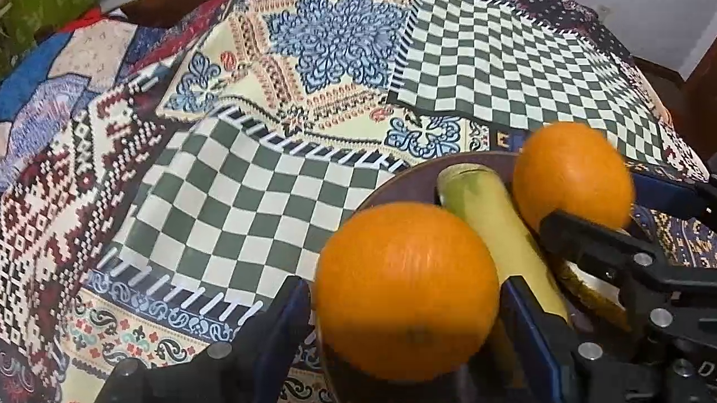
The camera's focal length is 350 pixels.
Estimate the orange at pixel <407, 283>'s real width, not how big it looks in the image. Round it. Around 0.06 m
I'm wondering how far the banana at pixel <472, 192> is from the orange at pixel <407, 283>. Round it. Around 0.09 m
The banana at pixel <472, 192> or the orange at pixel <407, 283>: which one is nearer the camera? The orange
